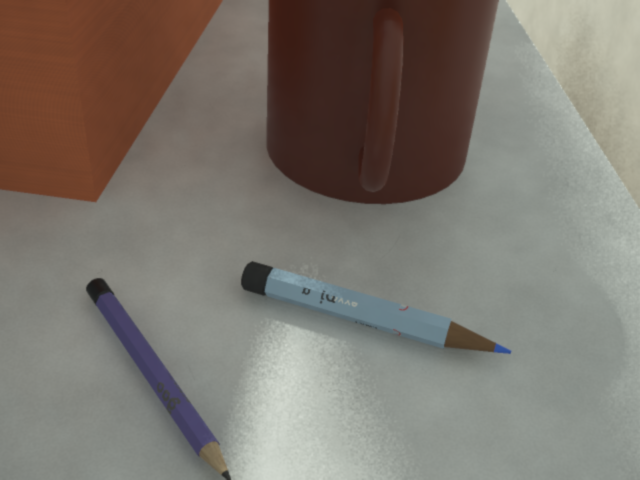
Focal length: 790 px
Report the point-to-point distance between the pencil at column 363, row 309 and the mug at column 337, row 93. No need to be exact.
0.08 m
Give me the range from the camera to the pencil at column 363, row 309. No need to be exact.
0.26 m
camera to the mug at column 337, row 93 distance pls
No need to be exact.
0.29 m
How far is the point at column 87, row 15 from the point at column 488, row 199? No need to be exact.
0.17 m
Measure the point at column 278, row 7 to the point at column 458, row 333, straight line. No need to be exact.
0.14 m
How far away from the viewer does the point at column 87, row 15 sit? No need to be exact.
0.28 m
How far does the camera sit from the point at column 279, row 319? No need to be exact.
0.26 m
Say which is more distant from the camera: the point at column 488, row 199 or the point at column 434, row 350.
the point at column 488, row 199
